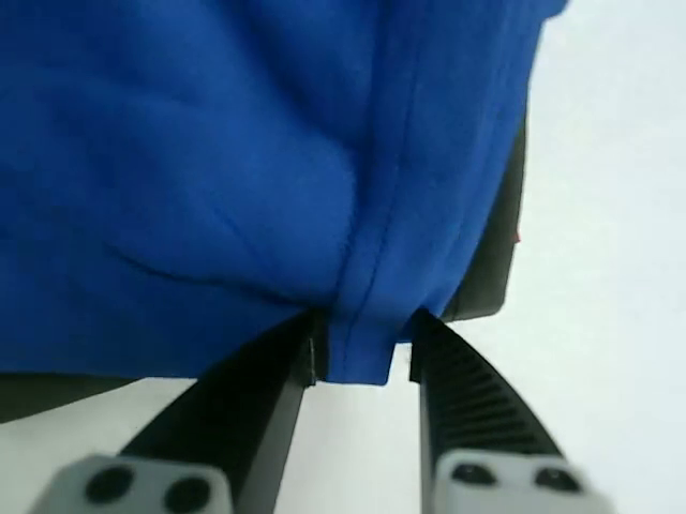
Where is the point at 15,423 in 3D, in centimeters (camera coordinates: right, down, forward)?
(-12.7, 6.2, 18.1)

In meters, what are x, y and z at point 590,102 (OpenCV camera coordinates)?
(0.081, -0.053, 0.167)

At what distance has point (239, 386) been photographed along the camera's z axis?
0.327 feet

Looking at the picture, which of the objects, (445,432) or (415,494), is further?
(415,494)

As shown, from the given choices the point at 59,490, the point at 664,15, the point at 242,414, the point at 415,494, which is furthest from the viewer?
the point at 415,494

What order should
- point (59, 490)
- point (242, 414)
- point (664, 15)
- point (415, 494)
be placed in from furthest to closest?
point (415, 494)
point (664, 15)
point (242, 414)
point (59, 490)

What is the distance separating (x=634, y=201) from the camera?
17.3cm

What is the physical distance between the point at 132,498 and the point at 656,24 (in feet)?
0.651

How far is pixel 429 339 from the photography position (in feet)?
0.387

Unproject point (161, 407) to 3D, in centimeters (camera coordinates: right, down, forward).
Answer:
(-7.2, 5.6, 18.2)

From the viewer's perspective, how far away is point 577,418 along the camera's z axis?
18.9cm

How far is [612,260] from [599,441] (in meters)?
0.073

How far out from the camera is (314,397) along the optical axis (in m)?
0.183

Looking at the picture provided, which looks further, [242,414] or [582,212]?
[582,212]

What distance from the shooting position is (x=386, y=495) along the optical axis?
0.192 metres

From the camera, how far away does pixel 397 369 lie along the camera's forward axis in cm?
18.3

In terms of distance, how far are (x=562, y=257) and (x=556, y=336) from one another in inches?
1.19

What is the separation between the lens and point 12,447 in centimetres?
18.3

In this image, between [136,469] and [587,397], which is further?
[587,397]

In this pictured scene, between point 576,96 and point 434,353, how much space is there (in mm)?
110

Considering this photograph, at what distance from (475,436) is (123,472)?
58 mm

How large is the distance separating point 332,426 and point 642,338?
12.2cm

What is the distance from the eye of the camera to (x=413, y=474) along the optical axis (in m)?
0.191
